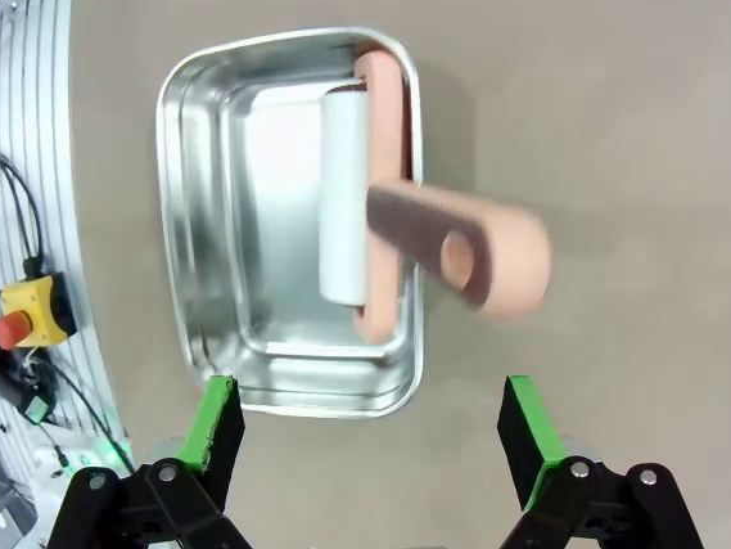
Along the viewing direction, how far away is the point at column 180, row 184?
225 millimeters
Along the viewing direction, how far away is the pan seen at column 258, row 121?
254 millimeters
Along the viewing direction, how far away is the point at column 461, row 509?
303 millimeters
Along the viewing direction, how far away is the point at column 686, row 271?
234 millimeters
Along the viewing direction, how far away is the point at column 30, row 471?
622 millimeters
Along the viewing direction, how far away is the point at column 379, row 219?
175 millimeters
